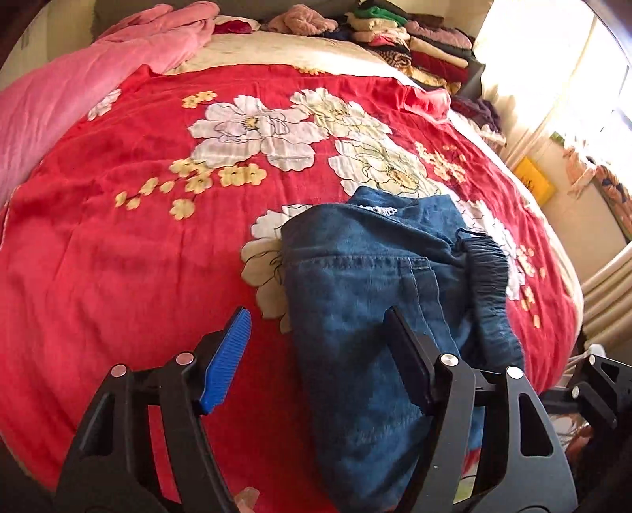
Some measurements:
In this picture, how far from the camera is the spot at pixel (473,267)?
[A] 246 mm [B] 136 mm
B
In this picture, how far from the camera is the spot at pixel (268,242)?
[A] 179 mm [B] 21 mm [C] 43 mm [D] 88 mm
A
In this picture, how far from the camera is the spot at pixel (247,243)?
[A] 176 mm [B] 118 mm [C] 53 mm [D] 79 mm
A
